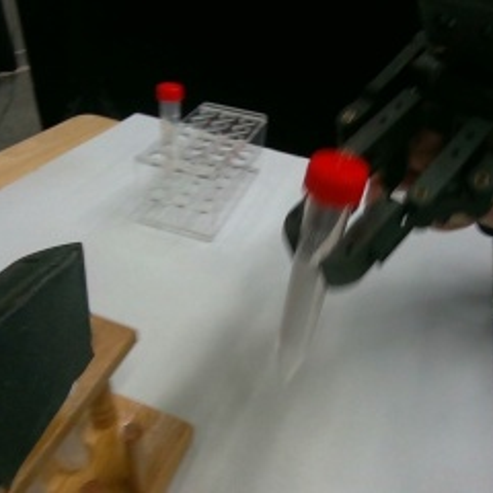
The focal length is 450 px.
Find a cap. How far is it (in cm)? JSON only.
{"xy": [335, 179], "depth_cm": 14.8}
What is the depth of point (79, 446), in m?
0.232
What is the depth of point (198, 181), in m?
0.428
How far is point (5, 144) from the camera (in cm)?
182.9
